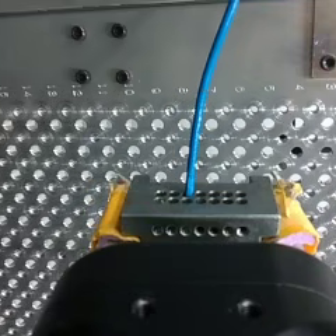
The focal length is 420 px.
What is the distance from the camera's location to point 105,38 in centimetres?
30.5

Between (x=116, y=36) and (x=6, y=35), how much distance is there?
0.085m

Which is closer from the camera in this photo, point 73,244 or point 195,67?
point 195,67

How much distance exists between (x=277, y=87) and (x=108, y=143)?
0.434 ft

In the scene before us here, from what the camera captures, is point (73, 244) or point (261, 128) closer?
point (261, 128)

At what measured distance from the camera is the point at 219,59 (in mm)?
289

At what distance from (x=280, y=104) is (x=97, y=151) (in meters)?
0.142

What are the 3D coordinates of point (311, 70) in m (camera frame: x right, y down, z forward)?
(0.094, -0.064, 0.273)

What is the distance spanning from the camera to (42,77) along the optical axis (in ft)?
1.067

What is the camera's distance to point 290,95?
284mm

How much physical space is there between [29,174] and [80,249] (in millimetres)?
74

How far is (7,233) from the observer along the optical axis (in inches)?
14.57

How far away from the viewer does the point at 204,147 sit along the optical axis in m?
0.309

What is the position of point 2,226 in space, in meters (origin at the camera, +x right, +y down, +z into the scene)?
(-0.140, 0.049, 0.369)

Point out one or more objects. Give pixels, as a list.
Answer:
- blue cable (200,105)
- connector (196,207)

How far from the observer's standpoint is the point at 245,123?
0.297 metres

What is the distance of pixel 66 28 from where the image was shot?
0.310 meters

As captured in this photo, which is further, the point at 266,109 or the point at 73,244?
the point at 73,244
